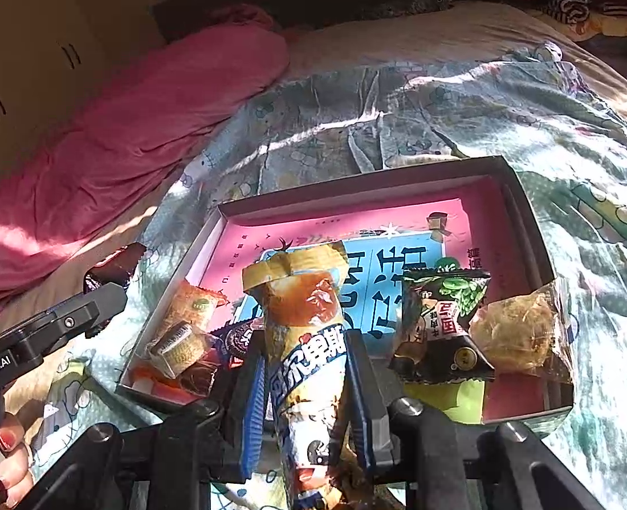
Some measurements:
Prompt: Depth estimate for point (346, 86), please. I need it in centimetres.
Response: 55.2 cm

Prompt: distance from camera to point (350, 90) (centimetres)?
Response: 54.7 cm

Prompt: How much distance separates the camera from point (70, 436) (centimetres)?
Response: 24.5 cm

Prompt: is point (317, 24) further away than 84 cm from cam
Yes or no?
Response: yes

